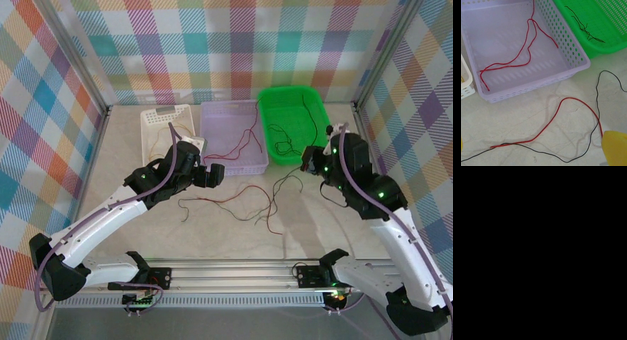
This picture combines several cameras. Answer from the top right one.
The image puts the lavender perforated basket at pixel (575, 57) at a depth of 14in.
